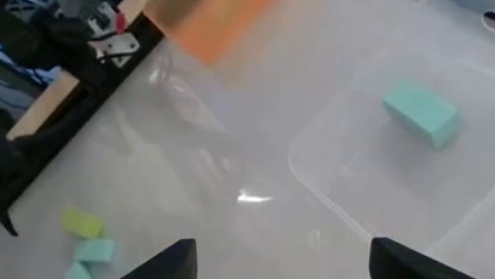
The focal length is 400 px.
Would the block at 429,115 remain out ahead of the end effector after it moves 530 millimeters forward?
A) No B) Yes
Answer: A)
If the gripper were to line up with the block at 429,115, would it shift left or right?
A) right B) left
Answer: A)
